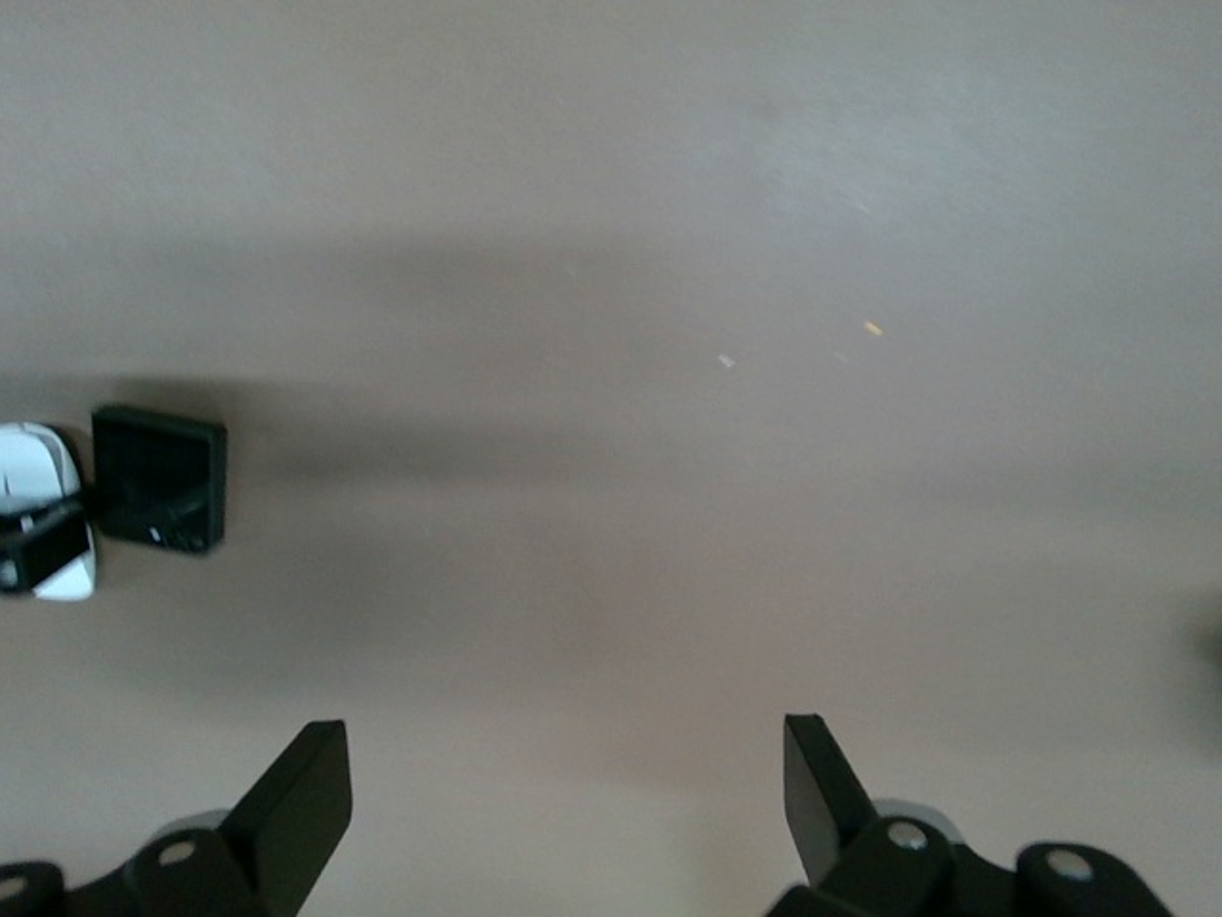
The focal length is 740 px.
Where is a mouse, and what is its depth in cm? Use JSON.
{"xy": [35, 459], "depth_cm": 42.6}
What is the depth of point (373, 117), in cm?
37.4
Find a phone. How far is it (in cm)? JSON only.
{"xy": [161, 480], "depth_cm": 43.3}
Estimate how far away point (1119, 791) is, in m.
0.486
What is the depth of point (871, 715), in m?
0.477
